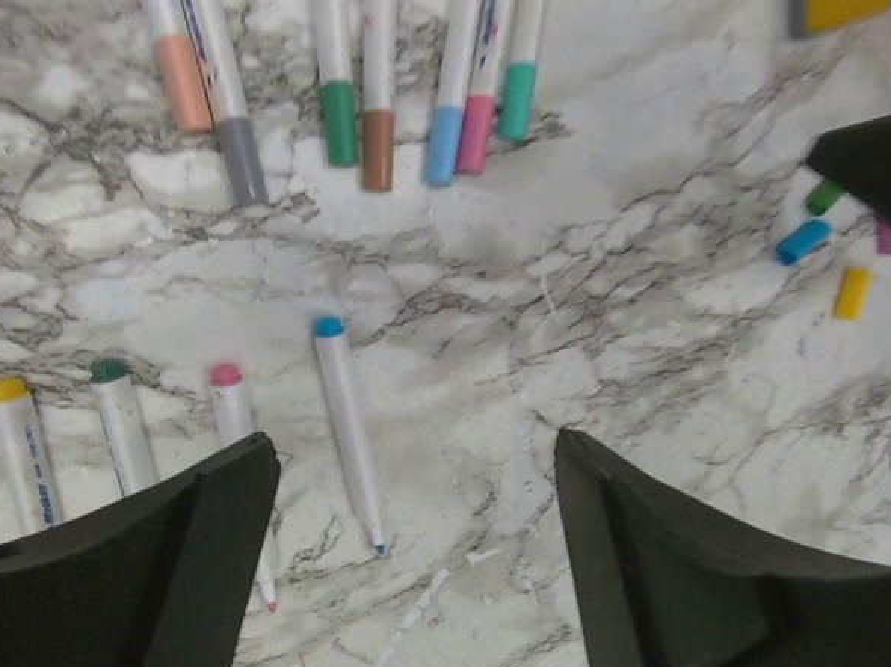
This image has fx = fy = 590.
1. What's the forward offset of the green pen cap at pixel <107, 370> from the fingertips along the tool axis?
2.2 inches
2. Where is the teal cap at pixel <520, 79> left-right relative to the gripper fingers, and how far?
Right: 1.6 inches
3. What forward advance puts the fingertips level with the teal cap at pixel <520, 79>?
6.8 inches
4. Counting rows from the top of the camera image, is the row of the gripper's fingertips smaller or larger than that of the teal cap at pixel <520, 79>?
Larger
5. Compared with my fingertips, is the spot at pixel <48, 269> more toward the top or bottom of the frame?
Top
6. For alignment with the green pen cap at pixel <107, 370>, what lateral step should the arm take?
Left: 4.5 inches
